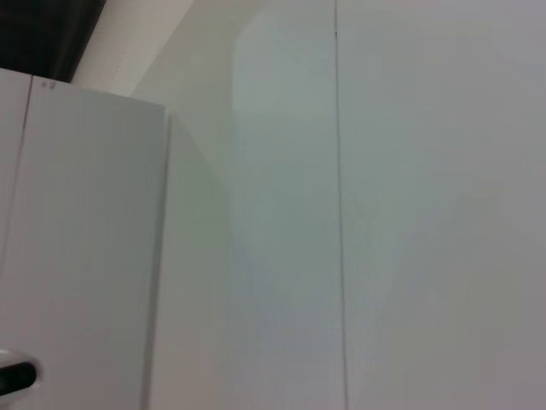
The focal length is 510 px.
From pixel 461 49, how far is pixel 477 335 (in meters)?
0.308

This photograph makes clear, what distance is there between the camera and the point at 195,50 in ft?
4.353

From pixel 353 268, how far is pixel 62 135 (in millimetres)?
936

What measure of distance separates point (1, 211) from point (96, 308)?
0.315m

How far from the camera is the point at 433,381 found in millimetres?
549

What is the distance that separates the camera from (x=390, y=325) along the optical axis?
613mm

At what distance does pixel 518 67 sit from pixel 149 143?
1.055m

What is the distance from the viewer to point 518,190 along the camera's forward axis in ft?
1.627

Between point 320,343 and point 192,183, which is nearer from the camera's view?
point 320,343

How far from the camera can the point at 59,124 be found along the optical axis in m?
1.314

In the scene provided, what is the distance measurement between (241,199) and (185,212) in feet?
0.908

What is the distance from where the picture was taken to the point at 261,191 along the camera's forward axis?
925mm

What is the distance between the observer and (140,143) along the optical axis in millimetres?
1382

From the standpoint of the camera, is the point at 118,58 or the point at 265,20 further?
the point at 118,58

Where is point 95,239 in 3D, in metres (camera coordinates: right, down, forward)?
(-0.449, 0.081, 1.278)

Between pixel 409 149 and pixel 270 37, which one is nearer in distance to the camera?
pixel 409 149

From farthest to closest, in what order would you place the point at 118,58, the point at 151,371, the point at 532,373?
the point at 118,58
the point at 151,371
the point at 532,373

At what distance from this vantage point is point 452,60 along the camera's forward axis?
1.927 feet

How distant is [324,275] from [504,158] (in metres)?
0.308

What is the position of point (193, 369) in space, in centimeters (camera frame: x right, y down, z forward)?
(-17.3, 33.1, 105.6)

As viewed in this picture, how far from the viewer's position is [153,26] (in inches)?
67.42

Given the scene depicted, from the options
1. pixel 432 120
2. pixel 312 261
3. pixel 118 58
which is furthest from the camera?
pixel 118 58

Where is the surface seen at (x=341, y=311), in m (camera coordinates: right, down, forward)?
(0.084, 0.140, 0.691)
